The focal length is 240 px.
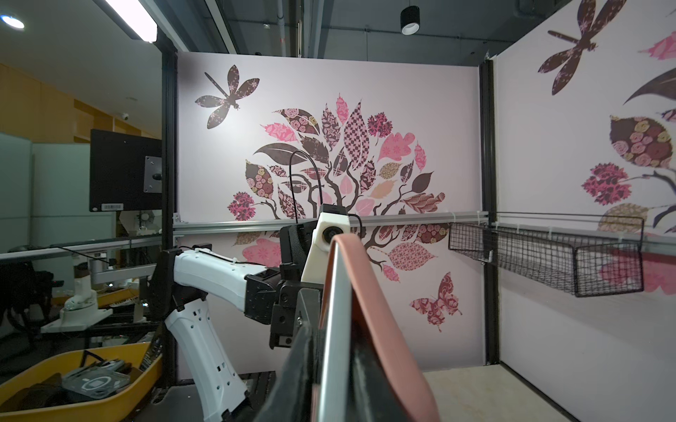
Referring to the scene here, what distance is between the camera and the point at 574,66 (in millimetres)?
567

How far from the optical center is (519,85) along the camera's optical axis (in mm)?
707

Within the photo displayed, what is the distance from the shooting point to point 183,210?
716 mm

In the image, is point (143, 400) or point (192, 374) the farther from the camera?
point (143, 400)

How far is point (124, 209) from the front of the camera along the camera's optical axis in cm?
74.5

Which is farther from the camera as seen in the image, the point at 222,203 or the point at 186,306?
the point at 222,203

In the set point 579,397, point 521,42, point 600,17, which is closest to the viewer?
point 600,17

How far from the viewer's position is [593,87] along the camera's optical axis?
531 millimetres

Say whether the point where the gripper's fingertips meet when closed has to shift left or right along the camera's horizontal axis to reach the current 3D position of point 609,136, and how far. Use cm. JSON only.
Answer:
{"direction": "right", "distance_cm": 59.9}

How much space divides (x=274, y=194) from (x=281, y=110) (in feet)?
0.82

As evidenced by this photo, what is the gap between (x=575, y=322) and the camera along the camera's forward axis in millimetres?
587

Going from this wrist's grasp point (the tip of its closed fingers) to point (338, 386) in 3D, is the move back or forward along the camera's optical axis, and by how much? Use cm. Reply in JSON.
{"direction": "back", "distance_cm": 3.0}

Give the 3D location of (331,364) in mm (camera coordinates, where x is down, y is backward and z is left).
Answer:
(43, -68, 0)

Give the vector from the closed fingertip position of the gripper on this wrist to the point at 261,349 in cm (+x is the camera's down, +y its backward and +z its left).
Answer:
(38.1, -65.4, 21.7)

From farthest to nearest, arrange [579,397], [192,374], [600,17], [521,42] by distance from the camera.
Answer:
[521,42], [579,397], [600,17], [192,374]

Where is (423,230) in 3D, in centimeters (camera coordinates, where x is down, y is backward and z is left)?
(8.7, -81.2, -32.4)

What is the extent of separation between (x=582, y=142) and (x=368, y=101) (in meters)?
0.55

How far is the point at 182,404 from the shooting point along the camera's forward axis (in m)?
0.62

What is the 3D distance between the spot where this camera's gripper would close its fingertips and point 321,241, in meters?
0.14

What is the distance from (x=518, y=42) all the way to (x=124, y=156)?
1.24 metres

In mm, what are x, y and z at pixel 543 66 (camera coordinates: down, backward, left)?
(-344, -638, -579)

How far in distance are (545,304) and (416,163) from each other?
1.699 ft

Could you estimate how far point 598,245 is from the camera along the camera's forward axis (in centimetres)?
50.6

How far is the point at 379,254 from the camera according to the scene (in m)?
0.79

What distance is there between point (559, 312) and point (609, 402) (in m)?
0.17

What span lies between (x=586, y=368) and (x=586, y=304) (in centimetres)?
14.2
